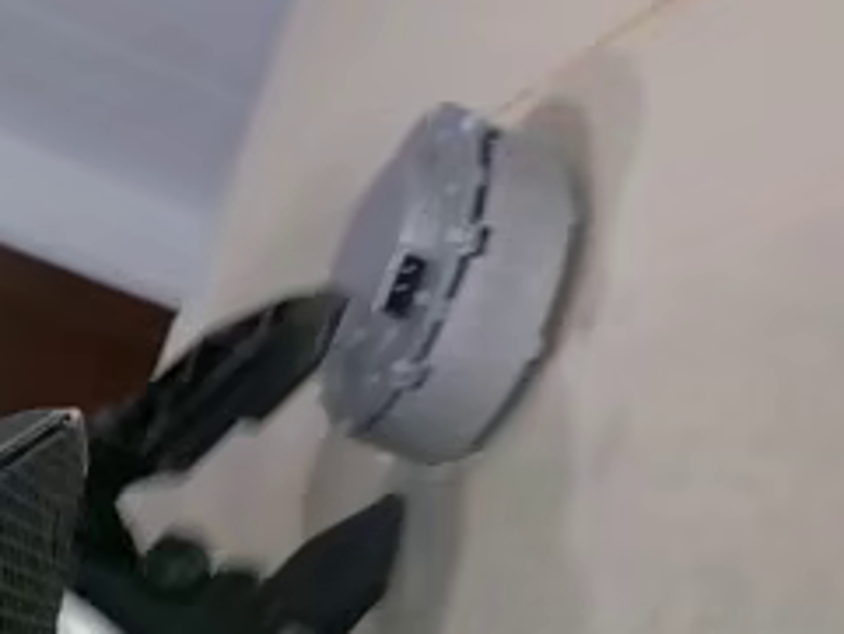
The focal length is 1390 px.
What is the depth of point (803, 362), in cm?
22.5
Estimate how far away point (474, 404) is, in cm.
32.1
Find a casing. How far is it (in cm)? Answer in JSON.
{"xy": [453, 274], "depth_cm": 31.4}
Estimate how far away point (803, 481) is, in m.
0.215
